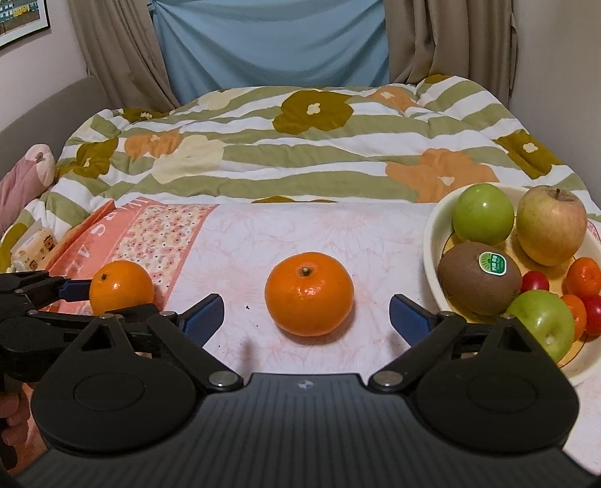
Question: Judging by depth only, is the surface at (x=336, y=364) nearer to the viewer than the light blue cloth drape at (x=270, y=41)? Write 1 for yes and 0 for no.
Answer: 1

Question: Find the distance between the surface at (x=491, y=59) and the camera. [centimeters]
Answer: Roughly 90.7 cm.

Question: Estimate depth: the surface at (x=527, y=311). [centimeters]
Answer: 11.8 cm.

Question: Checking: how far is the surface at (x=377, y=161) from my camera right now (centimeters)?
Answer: Somewhere near 65.8 cm.

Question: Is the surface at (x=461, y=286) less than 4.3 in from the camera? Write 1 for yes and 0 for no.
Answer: 0

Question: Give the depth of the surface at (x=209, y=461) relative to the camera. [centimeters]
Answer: Somewhere near 3.3 cm.

